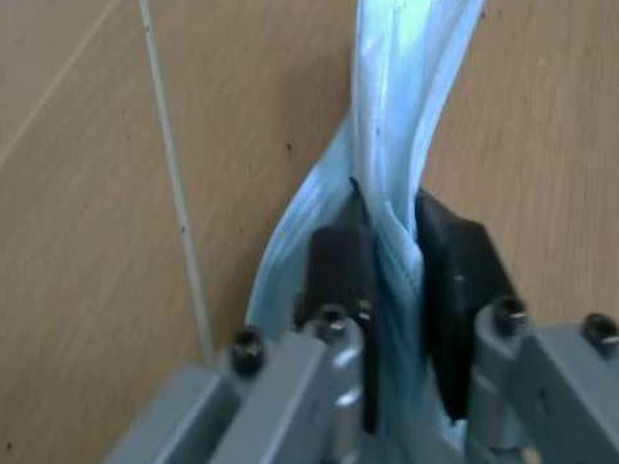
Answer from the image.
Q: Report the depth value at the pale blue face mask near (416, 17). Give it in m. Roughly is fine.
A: roughly 0.14 m
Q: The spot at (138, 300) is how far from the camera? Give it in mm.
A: roughly 143 mm
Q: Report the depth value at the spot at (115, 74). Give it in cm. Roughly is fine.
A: roughly 18 cm
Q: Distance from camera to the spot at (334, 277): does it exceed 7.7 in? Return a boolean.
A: false
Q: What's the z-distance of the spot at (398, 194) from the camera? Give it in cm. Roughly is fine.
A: roughly 12 cm
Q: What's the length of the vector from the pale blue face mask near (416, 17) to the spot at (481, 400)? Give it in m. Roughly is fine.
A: roughly 0.10 m
